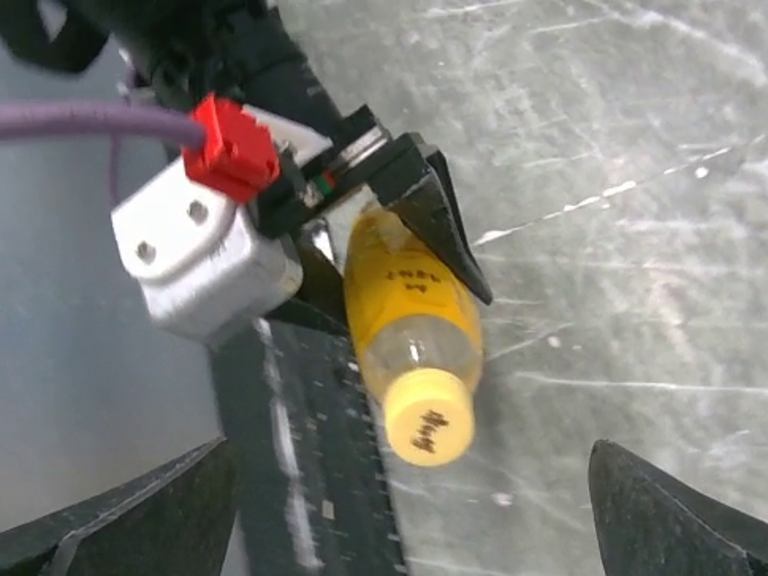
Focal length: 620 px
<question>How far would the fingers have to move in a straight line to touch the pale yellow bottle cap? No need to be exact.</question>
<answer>approx. 2 inches</answer>
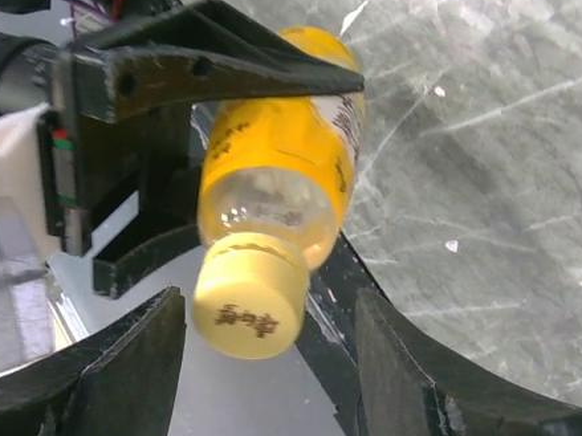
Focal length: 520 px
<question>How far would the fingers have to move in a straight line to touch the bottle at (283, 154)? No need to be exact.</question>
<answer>approx. 2 inches</answer>
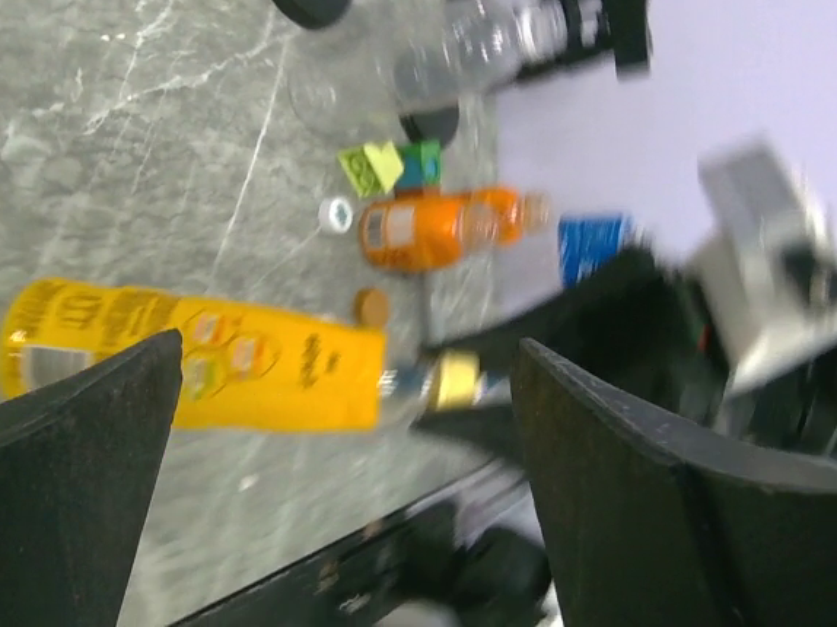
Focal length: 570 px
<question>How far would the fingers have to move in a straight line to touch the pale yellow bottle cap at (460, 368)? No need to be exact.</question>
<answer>approx. 5 inches</answer>
